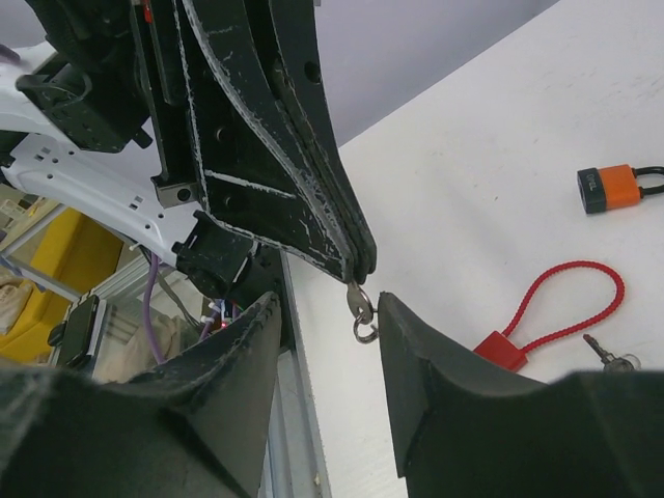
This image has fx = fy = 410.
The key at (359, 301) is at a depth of 0.153 meters.
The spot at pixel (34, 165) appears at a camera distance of 0.408 meters.
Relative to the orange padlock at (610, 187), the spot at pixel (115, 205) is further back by 0.071 meters.
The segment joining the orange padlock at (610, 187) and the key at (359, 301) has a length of 0.326 meters.
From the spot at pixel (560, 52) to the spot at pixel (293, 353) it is 0.525 meters.
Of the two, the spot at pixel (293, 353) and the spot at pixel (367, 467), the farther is the spot at pixel (293, 353).
